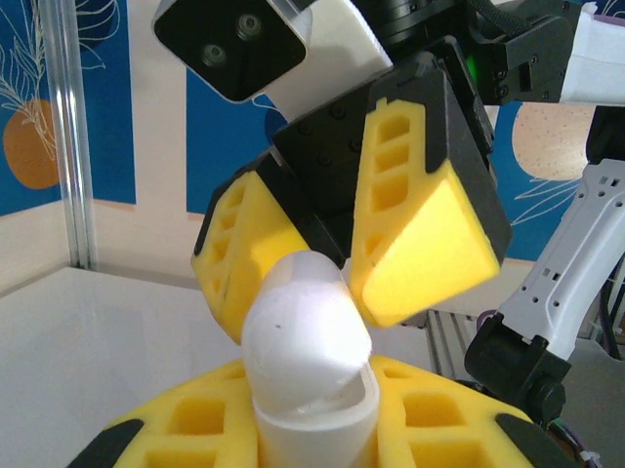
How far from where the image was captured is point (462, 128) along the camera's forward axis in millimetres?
103

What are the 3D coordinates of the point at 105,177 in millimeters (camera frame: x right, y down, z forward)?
(-422, -113, 776)

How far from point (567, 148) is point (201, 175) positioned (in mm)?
627

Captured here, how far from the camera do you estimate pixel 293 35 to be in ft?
0.416

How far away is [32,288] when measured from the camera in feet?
2.206

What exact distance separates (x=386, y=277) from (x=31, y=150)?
0.808 m

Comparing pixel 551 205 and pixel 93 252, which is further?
pixel 93 252

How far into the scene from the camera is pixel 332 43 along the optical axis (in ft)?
0.475

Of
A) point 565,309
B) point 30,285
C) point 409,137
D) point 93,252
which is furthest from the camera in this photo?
point 93,252

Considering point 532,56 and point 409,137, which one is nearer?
point 409,137

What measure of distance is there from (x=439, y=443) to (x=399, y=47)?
0.643ft

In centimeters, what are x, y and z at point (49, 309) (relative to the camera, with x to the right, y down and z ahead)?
(-42.7, 12.3, 61.5)

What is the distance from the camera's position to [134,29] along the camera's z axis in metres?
0.681

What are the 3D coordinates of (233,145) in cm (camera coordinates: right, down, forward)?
(-14.7, -16.3, 71.2)

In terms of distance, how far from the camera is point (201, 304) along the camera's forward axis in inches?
26.59

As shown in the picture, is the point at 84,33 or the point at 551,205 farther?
the point at 84,33

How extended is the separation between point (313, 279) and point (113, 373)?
1.719ft

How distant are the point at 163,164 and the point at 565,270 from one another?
26.70 inches

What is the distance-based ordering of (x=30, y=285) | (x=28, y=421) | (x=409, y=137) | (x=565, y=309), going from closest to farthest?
(x=409, y=137) → (x=565, y=309) → (x=28, y=421) → (x=30, y=285)

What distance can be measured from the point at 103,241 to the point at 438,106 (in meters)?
0.871

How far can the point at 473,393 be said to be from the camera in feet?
0.220

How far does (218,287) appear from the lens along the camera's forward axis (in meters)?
0.123

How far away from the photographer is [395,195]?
98mm
